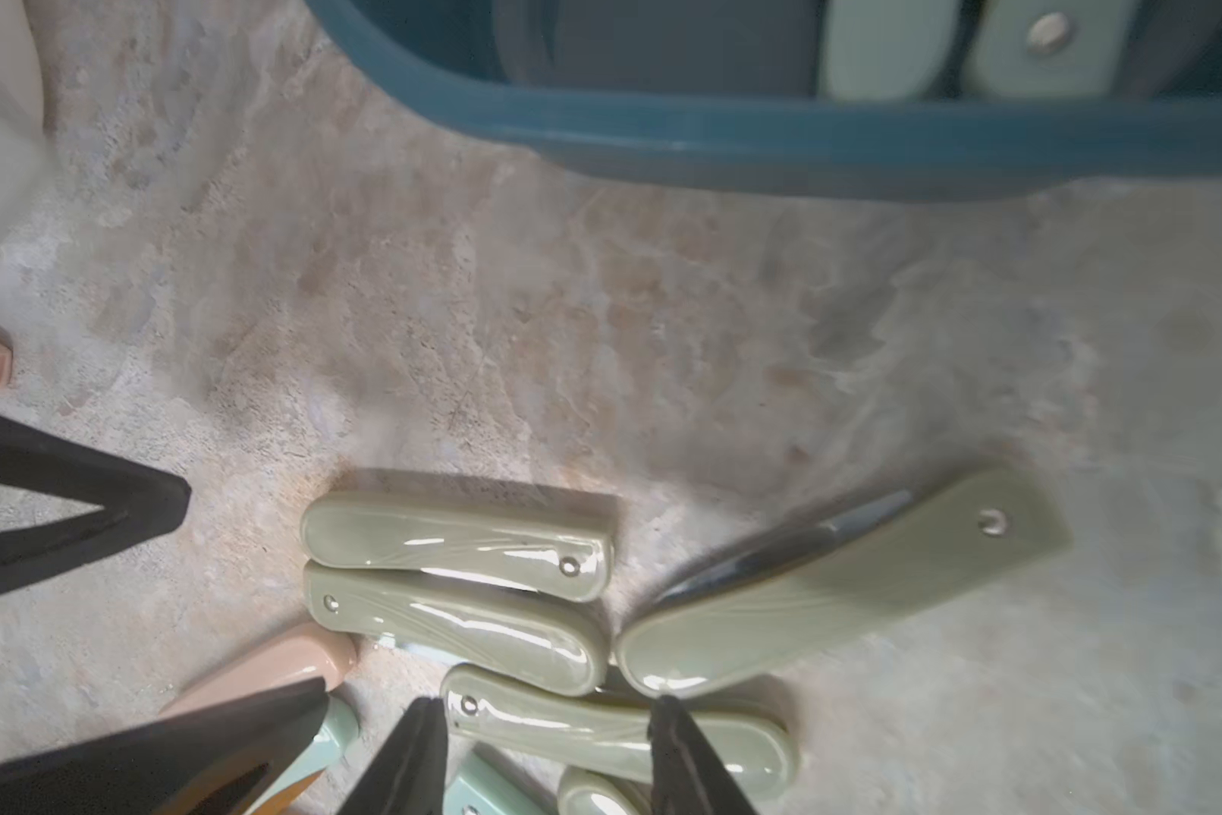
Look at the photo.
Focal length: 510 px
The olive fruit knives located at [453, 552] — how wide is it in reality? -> Roughly 0.022 m
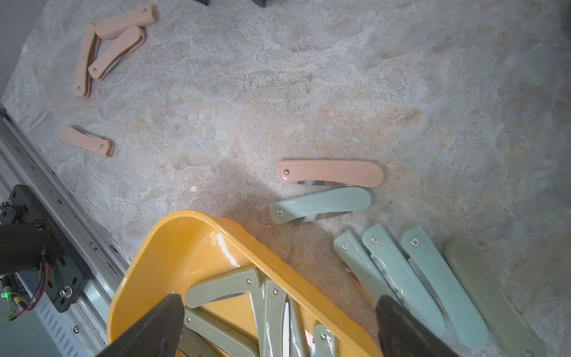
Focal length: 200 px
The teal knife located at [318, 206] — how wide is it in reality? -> Roughly 0.025 m
